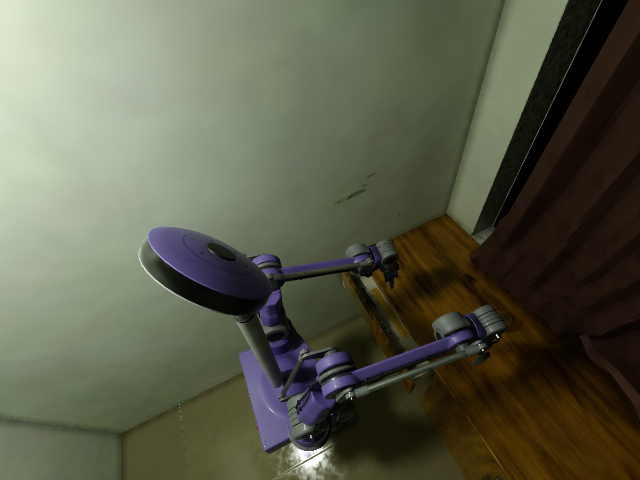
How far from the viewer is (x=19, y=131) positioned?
0.657 meters

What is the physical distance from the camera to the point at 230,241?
1.154 meters

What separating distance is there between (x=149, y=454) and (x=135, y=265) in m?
1.555

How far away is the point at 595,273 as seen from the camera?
93.4 cm

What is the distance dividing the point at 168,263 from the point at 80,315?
0.971 m

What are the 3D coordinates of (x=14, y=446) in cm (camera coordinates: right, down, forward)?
(-138.1, 93.4, 133.1)

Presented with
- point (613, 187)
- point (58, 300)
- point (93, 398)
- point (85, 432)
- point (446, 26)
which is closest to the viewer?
point (613, 187)

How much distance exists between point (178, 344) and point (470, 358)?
4.515 ft

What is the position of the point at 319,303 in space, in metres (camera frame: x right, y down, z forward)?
(-0.003, 0.395, 1.829)

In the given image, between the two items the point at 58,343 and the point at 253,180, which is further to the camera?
the point at 58,343

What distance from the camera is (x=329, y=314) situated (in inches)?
78.82

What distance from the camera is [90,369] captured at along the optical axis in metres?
1.349

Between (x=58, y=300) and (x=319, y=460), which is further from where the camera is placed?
(x=319, y=460)

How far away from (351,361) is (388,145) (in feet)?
2.653

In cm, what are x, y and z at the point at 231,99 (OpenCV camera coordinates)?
(-23.8, -37.9, 79.3)

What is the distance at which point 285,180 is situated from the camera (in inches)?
41.62

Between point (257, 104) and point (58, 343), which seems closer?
point (257, 104)

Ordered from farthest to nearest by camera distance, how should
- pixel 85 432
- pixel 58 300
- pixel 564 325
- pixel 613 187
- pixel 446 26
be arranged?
pixel 85 432 > pixel 564 325 > pixel 58 300 > pixel 446 26 > pixel 613 187

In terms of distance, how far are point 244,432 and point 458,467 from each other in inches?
49.24

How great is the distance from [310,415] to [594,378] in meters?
1.099

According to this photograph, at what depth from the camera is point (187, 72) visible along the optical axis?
2.328ft

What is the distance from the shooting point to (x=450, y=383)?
1176 millimetres

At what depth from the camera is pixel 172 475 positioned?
5.804ft
